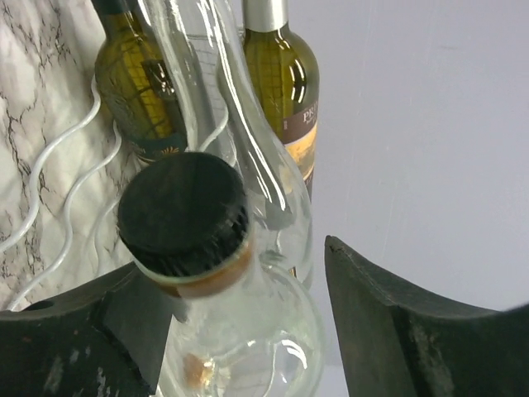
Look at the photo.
Lateral offset direction of the black cap at [183, 212] relative to the TCP: left or right?

left

Where's the dark green wine bottle at [135, 84] relative to the claw, left or right?

left

How much more forward travel do the fingers need to be level with the dark green wine bottle at [135, 84] (cm)? Number only.

13.3

